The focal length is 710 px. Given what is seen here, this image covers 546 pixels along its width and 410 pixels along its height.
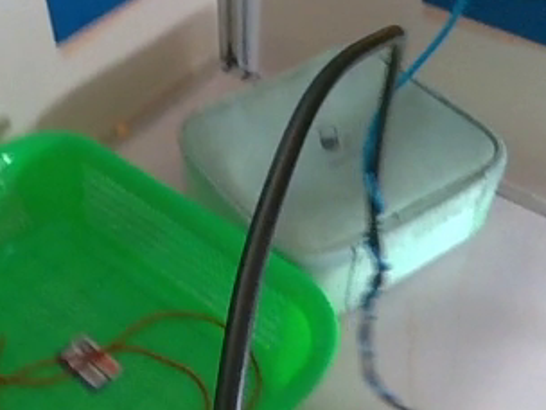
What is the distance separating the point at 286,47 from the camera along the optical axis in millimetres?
928

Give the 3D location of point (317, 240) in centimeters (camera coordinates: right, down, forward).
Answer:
(3.5, 3.0, 58.8)

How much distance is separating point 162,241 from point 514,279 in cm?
33.3

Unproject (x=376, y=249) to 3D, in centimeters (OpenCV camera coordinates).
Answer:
(8.6, 3.8, 60.5)

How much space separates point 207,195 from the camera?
0.65 m

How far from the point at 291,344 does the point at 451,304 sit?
6.99 inches

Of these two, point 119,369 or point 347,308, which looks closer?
point 119,369

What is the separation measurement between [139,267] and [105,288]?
38 millimetres

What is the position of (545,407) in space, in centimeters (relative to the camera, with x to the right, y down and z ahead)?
(22.4, 16.7, 58.8)

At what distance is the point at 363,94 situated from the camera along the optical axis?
731mm

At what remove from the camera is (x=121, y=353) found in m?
0.60

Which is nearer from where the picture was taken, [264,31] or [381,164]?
[381,164]

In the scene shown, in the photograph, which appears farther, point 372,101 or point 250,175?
point 372,101

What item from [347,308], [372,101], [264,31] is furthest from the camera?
[264,31]

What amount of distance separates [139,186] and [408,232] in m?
0.24

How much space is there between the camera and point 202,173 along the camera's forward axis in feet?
2.12

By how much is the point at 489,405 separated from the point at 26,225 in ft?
1.50

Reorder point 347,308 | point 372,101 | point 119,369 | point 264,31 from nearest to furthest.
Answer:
point 119,369, point 347,308, point 372,101, point 264,31

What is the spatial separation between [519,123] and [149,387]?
0.49 m

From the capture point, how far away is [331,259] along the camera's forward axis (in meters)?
0.58

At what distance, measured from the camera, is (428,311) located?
0.65 m

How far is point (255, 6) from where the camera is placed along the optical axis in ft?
2.99

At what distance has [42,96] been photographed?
0.72 m
